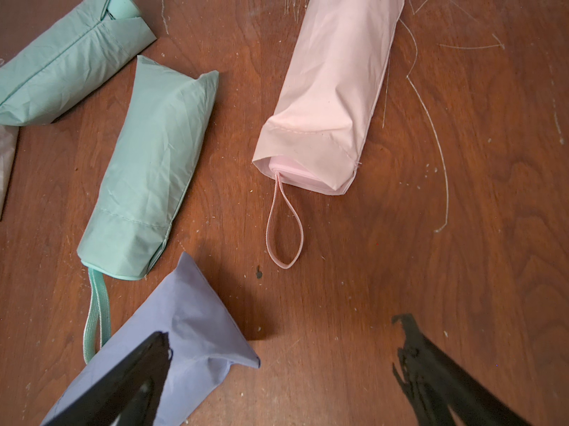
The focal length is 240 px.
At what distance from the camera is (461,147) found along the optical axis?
0.527ft

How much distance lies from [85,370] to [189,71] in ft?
0.808

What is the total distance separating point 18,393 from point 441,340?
34.2 cm

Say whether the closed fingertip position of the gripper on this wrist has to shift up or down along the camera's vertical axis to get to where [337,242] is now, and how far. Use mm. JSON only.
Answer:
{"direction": "up", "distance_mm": 31}

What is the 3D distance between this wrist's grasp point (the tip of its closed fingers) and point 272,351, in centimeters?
8.0

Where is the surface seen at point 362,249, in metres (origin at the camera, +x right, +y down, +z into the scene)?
(0.054, 0.023, 0.163)

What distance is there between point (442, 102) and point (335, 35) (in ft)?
0.293

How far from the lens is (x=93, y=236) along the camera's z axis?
7.36 inches

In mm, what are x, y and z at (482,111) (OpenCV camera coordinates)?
(139, -66, 162)

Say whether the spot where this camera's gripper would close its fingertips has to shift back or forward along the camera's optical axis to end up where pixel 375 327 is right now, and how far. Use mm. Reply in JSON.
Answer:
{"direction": "forward", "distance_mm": 57}

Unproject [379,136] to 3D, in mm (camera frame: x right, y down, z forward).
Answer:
(71, -53, 176)

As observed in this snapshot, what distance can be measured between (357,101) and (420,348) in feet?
0.430

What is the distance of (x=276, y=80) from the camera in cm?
20.7

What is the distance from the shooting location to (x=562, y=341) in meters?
0.128

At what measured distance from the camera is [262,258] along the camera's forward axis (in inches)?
7.08

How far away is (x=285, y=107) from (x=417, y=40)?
0.400 ft

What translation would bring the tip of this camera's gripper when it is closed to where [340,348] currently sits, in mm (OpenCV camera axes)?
(33, 32, 60)

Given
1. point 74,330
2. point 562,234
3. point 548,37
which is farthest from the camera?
point 74,330

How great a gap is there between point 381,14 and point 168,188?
191mm

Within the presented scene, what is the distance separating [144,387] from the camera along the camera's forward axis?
0.273 ft

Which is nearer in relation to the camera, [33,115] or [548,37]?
[548,37]

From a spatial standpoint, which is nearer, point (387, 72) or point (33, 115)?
point (387, 72)

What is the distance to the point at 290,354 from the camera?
0.162 meters

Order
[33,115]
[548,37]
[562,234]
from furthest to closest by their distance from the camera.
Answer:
[33,115] > [548,37] > [562,234]

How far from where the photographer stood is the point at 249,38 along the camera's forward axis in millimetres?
226

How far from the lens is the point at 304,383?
156mm

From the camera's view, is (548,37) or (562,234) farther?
(548,37)
